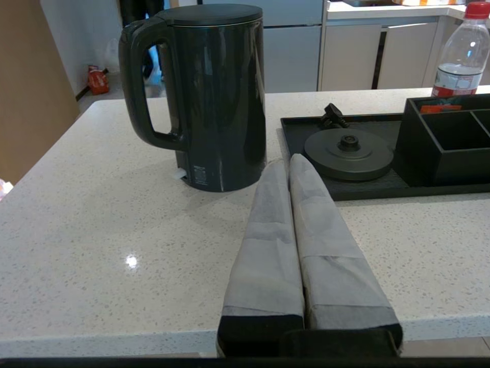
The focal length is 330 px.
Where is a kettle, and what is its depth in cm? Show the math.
Pixel: (215, 96)
Opposite edges: (125, 100), (264, 97)
Span in pixels = sqrt((264 - 125)**2 + (100 - 97)**2) = 139 px
Real span ~ 17.4 cm
Depth = focal length * real span / span in pixels = 330 * 17.4 / 139 = 41.3 cm
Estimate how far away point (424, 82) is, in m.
2.02
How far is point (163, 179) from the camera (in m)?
0.51
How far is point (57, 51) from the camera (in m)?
2.57
